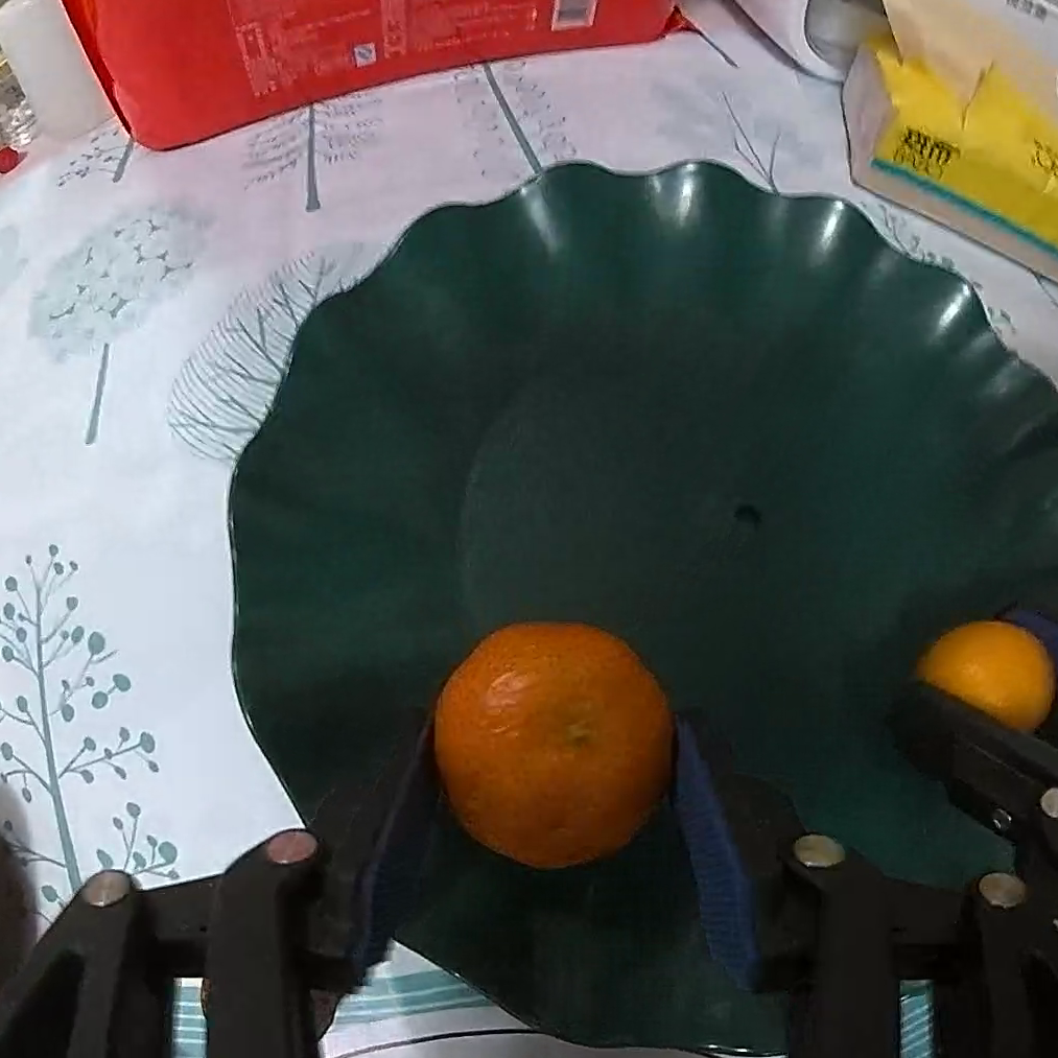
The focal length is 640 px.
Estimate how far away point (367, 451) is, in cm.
14.8
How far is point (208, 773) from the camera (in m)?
0.14
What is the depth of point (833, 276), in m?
0.17
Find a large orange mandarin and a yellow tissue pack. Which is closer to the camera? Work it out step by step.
Large orange mandarin: pixel (551, 723), depth ≈ 10.0 cm
Yellow tissue pack: pixel (958, 128), depth ≈ 17.0 cm
Comparison: 10.0 < 17.0
Closer: large orange mandarin
